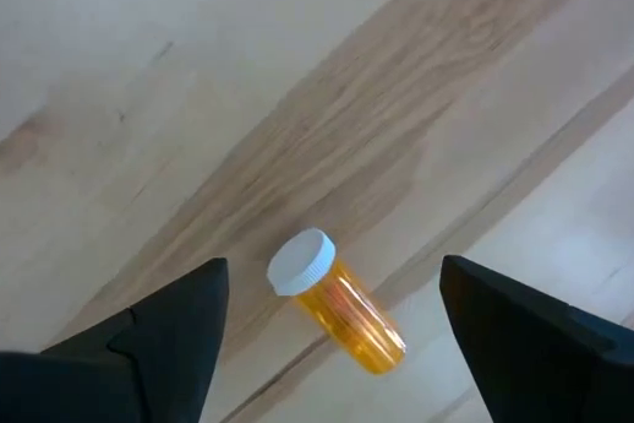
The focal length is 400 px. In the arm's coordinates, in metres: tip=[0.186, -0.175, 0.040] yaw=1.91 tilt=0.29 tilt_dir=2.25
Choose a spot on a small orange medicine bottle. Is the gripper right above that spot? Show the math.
Small orange medicine bottle: pixel (310, 276)
Where the gripper would land: (291, 225)
Offset right in the picture ~ 0.001 m
Offset up in the picture ~ -0.012 m
Picture right, in the arm's axes = (cos(yaw), sin(yaw)) = (cos(1.91), sin(1.91)) = (-0.333, 0.943)
Picture up, in the arm's axes = (-sin(yaw), cos(yaw)) = (-0.943, -0.333)
Move = offset right * picture right + offset up * picture up = 0.001 * (-0.333, 0.943) + (-0.012) * (-0.943, -0.333) = (0.011, 0.005) m
Target = tip + move = (0.186, -0.175) + (0.011, 0.005) = (0.197, -0.170) m
Distance to move = sqrt(0.011**2 + 0.005**2) = 0.012 m
Lined up (within 0.02 m)? 0.012 < 0.02, so yes
